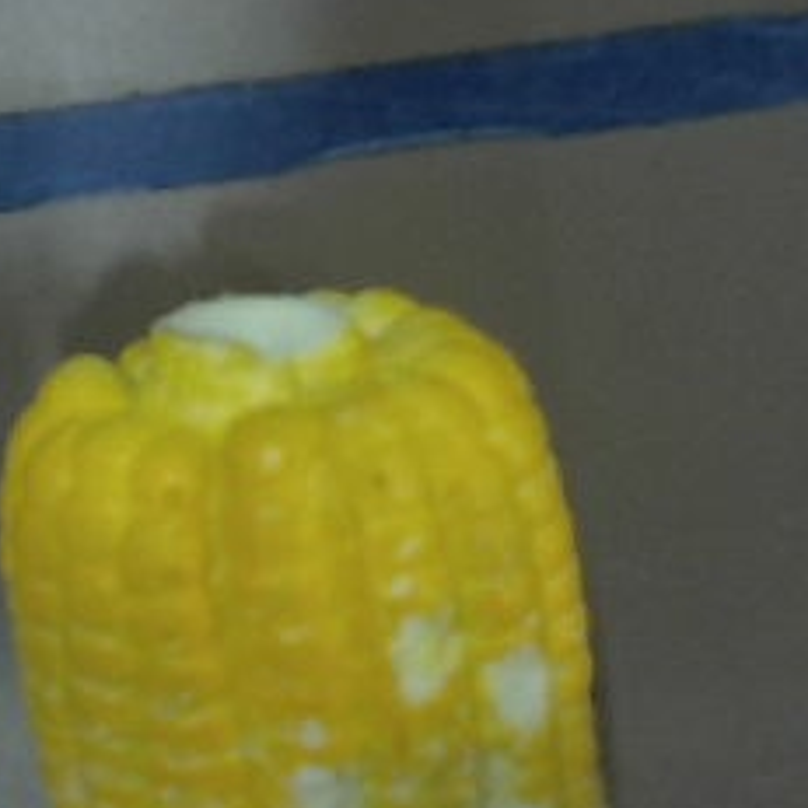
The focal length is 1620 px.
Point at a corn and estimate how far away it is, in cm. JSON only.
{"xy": [288, 540], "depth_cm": 12.8}
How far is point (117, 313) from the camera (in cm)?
16.8
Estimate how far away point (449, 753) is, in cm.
12.8
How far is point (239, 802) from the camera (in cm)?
12.8
